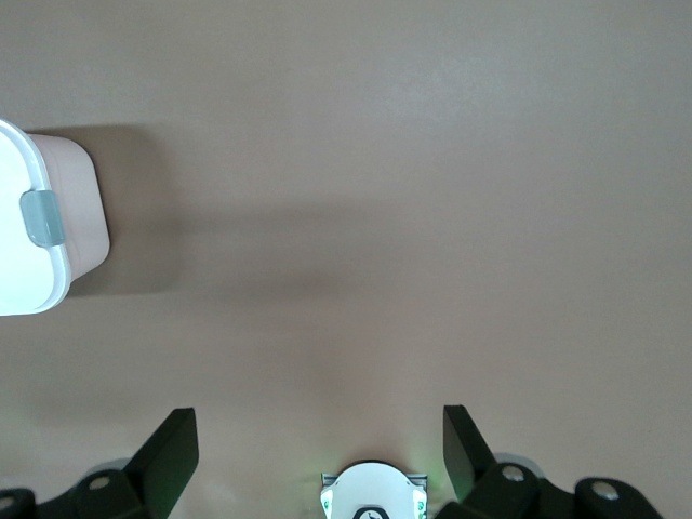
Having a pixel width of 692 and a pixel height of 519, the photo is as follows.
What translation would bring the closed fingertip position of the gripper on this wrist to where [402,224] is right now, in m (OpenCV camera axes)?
(0.090, -0.113, 0.447)

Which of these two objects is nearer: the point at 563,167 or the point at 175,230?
the point at 563,167

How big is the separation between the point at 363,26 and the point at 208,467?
2.515ft

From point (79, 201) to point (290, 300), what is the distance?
0.32 meters

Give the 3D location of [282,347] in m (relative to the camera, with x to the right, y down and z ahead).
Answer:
(-0.107, 0.140, 0.678)

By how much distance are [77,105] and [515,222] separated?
2.123 ft

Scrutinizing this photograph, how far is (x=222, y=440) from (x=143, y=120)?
1.782ft

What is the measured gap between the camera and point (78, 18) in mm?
559

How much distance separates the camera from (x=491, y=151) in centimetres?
57.5

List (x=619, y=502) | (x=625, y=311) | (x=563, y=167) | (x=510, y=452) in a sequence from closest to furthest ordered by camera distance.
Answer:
(x=619, y=502)
(x=563, y=167)
(x=625, y=311)
(x=510, y=452)

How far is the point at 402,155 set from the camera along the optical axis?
0.58 meters

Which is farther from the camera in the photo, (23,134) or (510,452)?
(510,452)

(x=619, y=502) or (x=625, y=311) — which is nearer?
(x=619, y=502)

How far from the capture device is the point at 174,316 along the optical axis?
2.212ft

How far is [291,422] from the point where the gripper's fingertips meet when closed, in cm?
60.2

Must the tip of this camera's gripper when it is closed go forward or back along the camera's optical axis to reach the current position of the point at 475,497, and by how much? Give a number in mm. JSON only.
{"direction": "back", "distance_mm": 69}

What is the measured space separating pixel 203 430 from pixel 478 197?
0.60 meters

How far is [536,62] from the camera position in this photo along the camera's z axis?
540 millimetres

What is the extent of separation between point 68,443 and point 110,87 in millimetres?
634

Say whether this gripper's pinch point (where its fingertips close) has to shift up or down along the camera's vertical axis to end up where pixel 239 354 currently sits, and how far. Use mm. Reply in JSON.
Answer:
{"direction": "down", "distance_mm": 93}

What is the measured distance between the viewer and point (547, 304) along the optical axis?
24.84 inches

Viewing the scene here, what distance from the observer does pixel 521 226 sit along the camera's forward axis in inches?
23.66

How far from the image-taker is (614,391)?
26.17 inches

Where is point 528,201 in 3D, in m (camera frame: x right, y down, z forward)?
(0.254, -0.084, 0.591)

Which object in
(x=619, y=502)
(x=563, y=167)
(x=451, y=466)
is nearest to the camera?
(x=619, y=502)

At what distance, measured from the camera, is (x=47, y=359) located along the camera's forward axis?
2.343 ft

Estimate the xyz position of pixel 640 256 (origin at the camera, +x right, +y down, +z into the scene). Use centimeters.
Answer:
(42.4, -0.7, 60.2)
